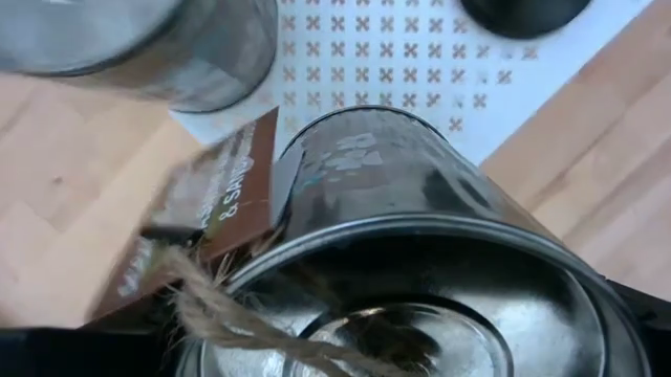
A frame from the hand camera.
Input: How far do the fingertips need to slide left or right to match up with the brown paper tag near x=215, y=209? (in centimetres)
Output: 3.6 centimeters to the left
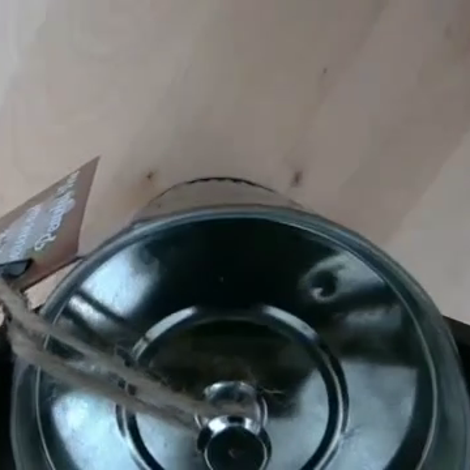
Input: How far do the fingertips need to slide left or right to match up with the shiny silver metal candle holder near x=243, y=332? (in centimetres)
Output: 0.2 centimeters to the right
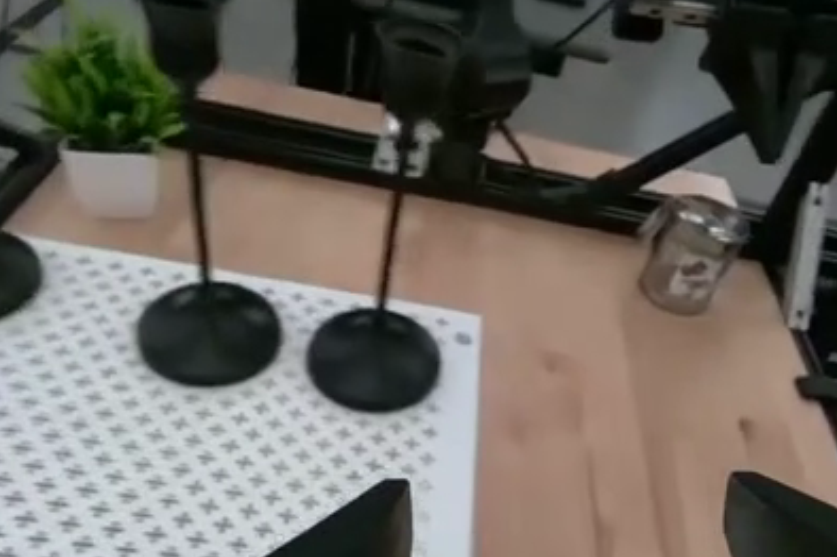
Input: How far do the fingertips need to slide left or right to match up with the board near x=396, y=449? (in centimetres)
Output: 6.0 centimeters to the left
